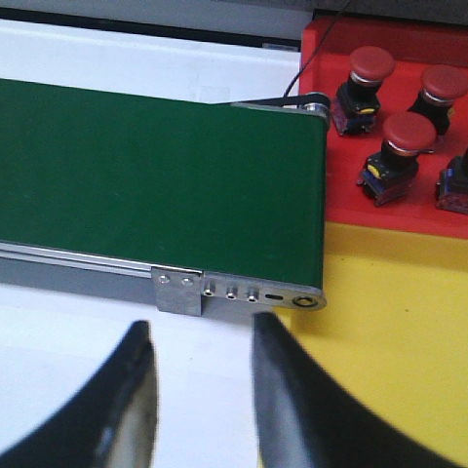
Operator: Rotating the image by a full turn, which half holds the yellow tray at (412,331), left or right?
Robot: Right.
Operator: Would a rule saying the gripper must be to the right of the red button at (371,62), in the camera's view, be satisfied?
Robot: No.
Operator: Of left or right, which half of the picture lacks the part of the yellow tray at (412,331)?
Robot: Left.
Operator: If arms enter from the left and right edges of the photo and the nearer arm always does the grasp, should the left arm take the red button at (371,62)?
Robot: No.
